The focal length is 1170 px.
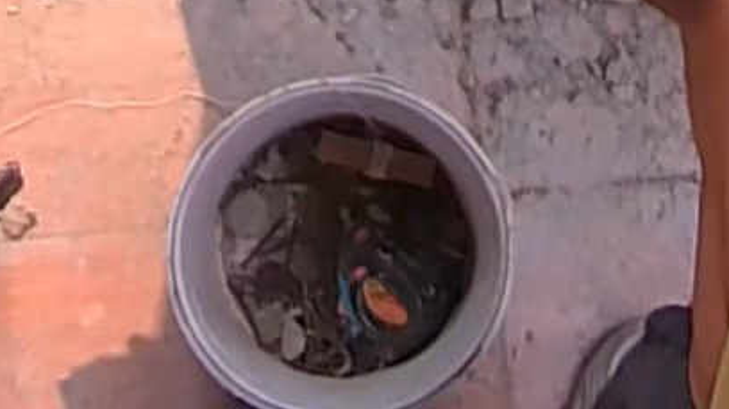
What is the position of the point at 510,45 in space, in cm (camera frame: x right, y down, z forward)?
(10.3, -11.3, 82.7)

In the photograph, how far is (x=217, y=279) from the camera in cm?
80.5

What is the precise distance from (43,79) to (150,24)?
8.6 cm

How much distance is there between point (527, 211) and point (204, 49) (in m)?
0.256

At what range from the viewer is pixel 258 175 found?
802 mm

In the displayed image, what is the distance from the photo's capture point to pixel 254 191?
0.802 meters

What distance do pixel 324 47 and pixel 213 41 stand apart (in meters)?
0.079

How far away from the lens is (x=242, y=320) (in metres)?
0.806

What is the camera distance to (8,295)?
80.6 cm

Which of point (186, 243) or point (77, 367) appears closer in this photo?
point (186, 243)

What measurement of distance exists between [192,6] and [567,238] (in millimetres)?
312

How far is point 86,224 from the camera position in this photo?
2.674ft

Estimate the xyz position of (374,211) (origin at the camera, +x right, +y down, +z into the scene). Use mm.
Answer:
(6, 5, 796)

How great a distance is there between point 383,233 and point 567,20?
0.210m

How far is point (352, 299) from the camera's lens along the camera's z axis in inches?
30.30

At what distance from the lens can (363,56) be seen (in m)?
0.827

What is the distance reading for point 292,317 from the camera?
79.5 cm

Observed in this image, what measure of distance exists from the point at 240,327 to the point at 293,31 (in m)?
0.211

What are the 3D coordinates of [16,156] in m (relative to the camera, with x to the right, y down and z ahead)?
(-0.244, -0.034, 0.811)
